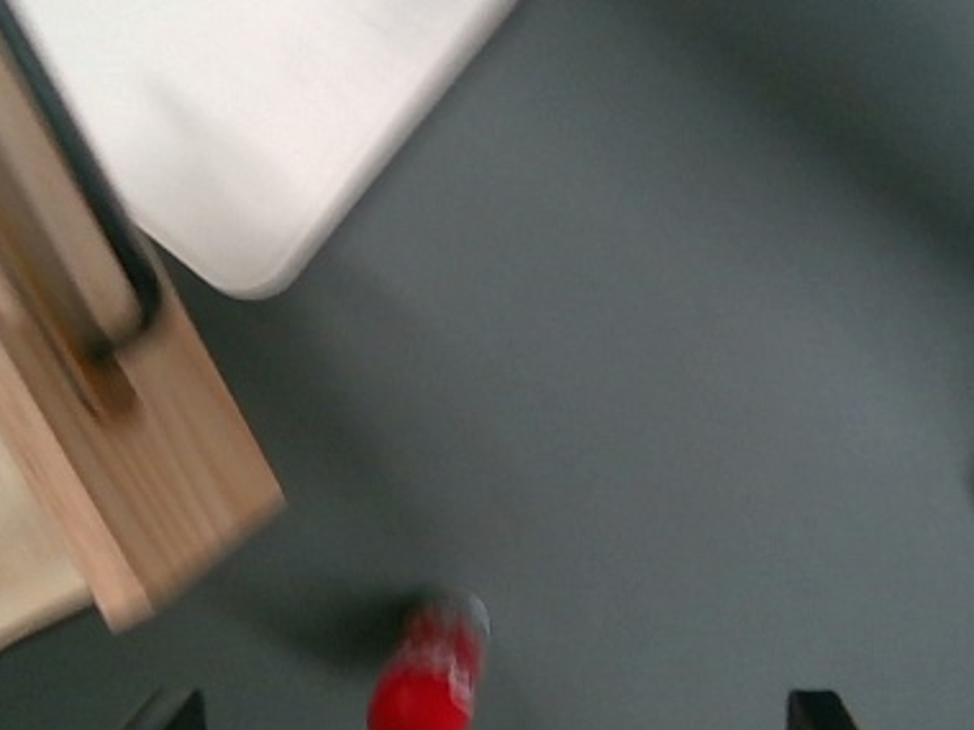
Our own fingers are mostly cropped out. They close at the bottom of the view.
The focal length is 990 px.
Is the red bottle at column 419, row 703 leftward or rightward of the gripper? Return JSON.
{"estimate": "left"}
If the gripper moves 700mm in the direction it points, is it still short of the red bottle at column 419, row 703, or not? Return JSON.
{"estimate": false}
